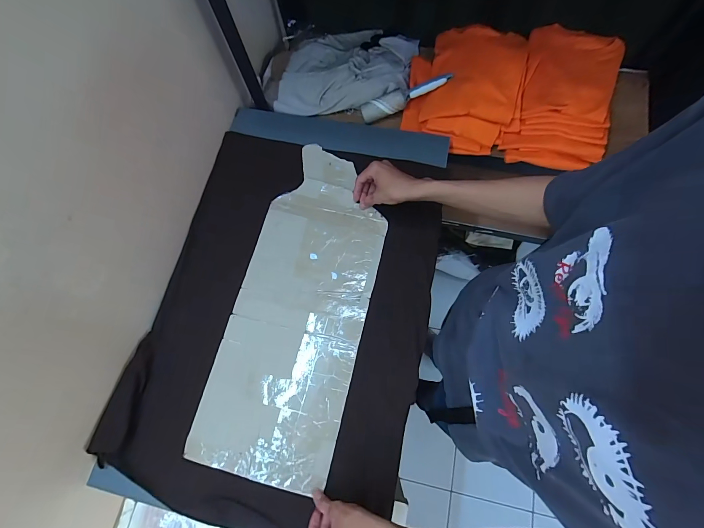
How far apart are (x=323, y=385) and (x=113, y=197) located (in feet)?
1.895

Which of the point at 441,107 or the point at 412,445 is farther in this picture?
the point at 412,445

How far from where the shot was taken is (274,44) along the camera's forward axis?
0.936 metres

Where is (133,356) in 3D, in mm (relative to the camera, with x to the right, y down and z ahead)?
(-402, 171, 606)

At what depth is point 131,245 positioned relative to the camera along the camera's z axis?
70.7 centimetres

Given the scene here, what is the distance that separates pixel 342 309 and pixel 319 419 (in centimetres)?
19.7

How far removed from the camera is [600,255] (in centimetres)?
30.2

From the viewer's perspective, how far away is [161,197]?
29.22 inches

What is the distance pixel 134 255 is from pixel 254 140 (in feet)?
1.201

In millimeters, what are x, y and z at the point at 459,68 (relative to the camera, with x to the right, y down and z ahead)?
(249, -455, 765)

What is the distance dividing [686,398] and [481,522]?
1452 millimetres

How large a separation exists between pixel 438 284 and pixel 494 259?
0.270m

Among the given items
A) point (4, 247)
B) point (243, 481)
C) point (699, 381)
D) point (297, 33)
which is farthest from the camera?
point (297, 33)

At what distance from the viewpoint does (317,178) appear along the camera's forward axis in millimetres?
718

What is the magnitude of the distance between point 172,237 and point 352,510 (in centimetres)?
64.3

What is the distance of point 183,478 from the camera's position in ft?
1.823

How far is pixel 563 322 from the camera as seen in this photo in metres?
0.338

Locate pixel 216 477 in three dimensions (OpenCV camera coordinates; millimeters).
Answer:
(-228, 359, 554)

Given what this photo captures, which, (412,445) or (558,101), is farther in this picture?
(412,445)

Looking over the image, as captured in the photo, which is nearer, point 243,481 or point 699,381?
point 699,381

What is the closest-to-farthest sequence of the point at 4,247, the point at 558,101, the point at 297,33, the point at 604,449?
the point at 604,449 < the point at 4,247 < the point at 558,101 < the point at 297,33

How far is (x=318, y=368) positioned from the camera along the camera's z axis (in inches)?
23.60

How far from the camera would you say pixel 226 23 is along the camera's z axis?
0.607 meters
